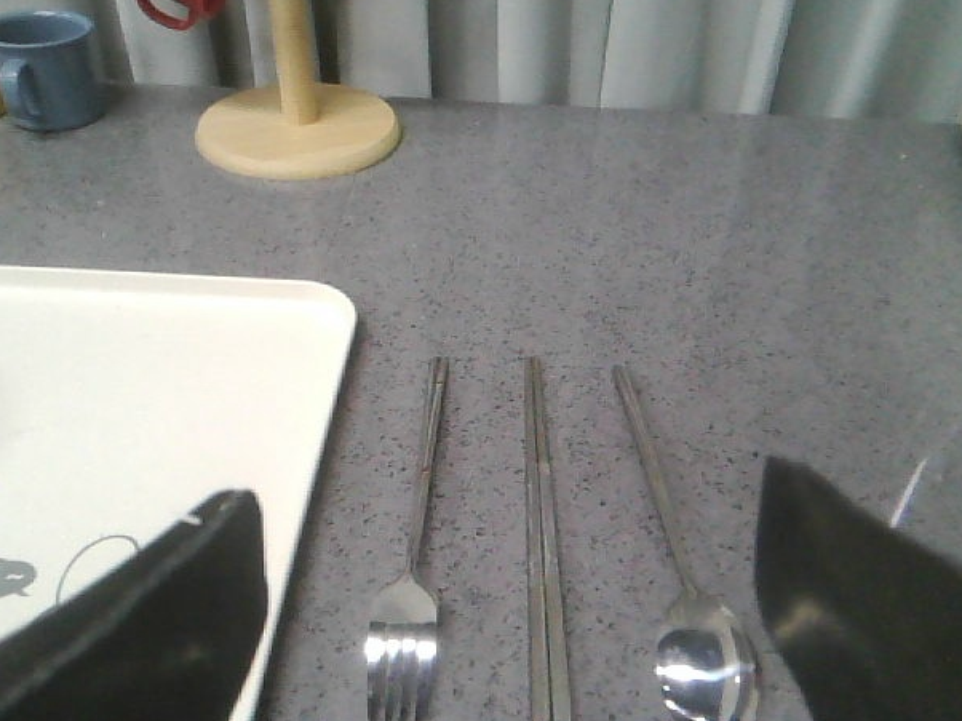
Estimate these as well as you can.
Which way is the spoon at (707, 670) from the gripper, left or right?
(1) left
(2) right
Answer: 2
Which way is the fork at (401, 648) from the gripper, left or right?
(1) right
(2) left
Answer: 2
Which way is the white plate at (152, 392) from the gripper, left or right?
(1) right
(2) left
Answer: 2
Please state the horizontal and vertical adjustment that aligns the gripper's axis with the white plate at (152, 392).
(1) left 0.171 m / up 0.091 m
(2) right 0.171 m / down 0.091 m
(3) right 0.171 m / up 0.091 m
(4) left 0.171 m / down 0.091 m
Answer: 4
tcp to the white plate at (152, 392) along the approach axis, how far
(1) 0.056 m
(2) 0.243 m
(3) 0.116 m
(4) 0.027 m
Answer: 2
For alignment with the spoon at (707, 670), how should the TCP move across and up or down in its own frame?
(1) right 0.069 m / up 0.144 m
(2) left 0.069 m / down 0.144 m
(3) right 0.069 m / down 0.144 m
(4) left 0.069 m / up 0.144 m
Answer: 3
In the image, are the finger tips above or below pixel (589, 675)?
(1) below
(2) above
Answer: 2
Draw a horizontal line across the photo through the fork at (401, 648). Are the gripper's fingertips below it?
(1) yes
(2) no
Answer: 2
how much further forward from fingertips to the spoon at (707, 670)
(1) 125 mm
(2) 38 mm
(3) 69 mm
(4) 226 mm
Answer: 1
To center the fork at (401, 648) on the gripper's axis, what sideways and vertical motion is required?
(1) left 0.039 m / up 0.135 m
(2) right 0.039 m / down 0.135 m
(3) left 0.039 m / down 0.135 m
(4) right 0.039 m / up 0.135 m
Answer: 3
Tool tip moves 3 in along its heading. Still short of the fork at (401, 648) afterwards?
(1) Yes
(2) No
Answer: 1
